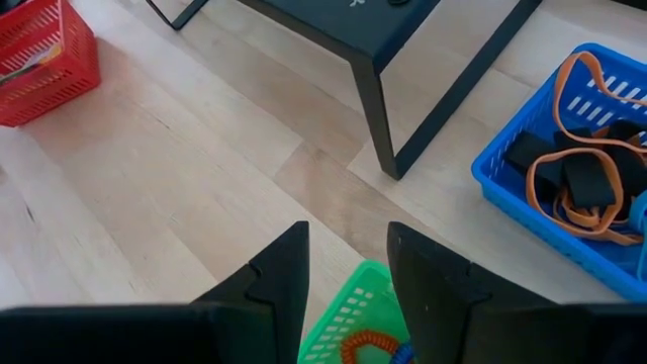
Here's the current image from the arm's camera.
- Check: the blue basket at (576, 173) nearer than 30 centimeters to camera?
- Yes
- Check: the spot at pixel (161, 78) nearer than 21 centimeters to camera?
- No
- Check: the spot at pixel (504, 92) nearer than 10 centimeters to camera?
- No
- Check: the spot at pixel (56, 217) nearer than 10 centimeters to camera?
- No
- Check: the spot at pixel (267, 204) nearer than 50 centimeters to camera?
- Yes
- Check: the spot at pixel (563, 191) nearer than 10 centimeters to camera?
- No
